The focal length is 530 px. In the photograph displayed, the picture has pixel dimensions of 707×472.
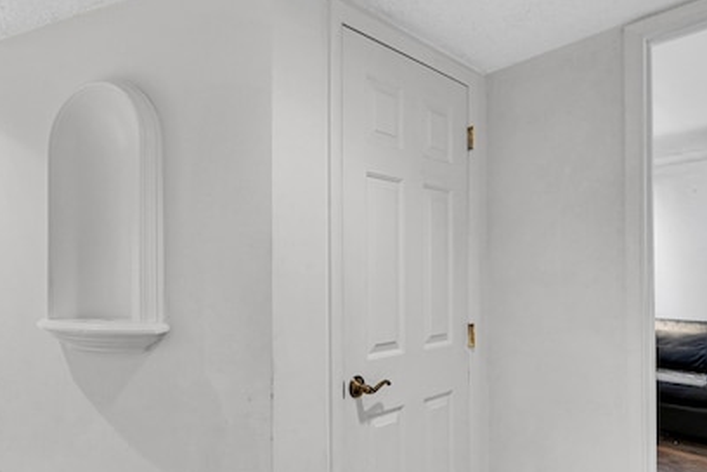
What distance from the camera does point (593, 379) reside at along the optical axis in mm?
2099

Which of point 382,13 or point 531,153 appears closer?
point 382,13

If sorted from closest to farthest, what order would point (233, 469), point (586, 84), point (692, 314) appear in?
point (233, 469), point (586, 84), point (692, 314)

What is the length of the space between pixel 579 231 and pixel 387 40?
1041mm

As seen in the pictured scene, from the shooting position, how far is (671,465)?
3.76m

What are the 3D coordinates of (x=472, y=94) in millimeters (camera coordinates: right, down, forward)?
(496, -600, 2376)

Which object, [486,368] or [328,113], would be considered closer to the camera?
[328,113]

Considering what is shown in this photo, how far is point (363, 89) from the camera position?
1.82m

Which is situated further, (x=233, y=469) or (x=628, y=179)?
(x=628, y=179)

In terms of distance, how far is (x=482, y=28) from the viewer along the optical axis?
2.05 meters

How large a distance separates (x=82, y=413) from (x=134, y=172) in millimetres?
839

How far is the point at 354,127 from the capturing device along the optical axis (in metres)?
1.78

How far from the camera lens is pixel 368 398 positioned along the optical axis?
5.82 feet

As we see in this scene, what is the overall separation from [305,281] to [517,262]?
3.68ft

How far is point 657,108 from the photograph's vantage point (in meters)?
3.74

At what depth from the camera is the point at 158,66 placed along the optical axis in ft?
5.42

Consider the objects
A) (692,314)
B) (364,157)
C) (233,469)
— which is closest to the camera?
(233,469)

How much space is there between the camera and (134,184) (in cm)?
161

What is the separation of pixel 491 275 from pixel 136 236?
1524mm

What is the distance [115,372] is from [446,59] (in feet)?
5.66

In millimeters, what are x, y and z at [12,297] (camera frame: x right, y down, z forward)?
(-1262, 226, 1815)

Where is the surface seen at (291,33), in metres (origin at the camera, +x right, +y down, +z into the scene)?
(-0.19, -0.59, 1.57)

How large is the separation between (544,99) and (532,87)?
0.08 m
